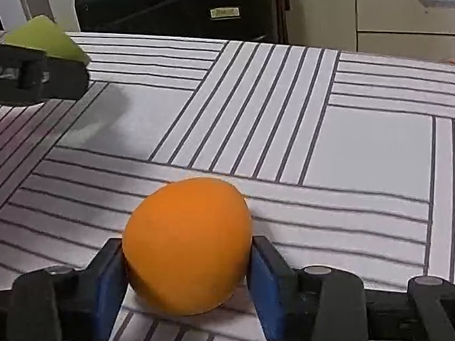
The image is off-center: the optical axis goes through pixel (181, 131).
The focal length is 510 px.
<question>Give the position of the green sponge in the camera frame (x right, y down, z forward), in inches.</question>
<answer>(-2.9, -2.1, 9.6)</answer>
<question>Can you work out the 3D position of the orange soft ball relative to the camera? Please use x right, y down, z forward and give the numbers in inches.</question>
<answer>(0.0, 1.0, 5.2)</answer>
